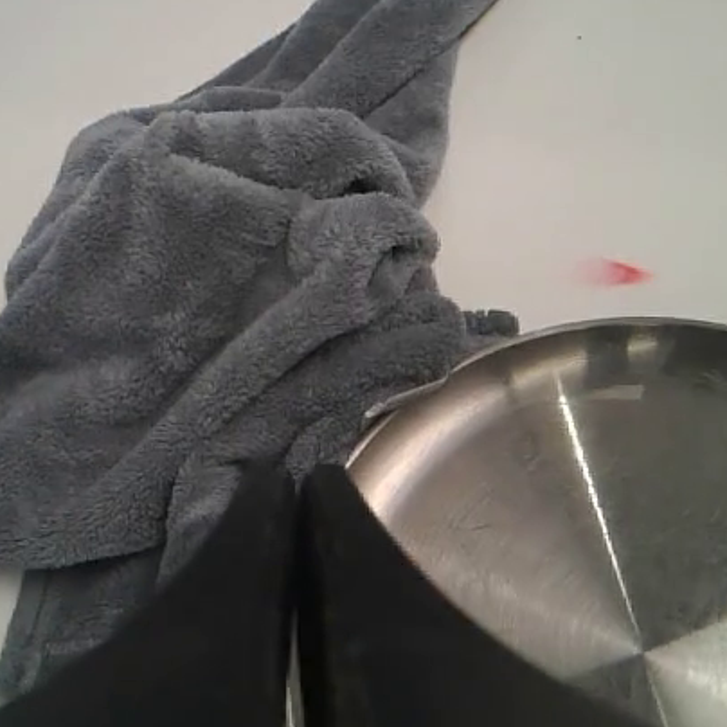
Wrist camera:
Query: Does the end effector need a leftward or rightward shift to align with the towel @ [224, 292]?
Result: Left
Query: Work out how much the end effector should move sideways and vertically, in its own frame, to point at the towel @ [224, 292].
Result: Left 24 millimeters / down 41 millimeters
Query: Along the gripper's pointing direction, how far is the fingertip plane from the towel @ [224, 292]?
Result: 250 millimeters
